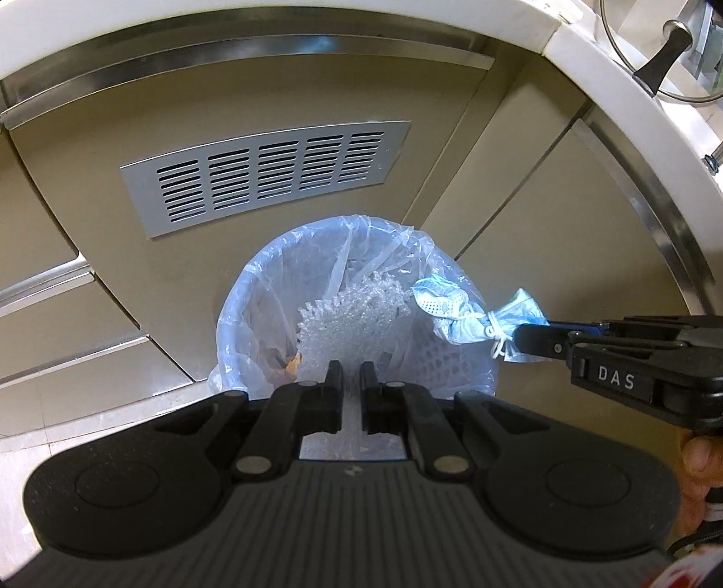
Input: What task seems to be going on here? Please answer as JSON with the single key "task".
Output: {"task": "throwing a crumpled light blue item into a lined bin"}
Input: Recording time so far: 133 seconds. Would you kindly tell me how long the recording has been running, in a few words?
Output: 133 seconds
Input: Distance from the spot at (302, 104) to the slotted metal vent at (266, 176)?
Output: 6.8 centimetres
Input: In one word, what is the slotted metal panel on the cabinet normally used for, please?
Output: Ventilation
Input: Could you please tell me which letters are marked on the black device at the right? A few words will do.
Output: The letters DAS
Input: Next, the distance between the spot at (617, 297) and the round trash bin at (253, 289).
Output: 31.7 centimetres
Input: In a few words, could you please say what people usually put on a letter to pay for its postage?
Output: A postage stamp
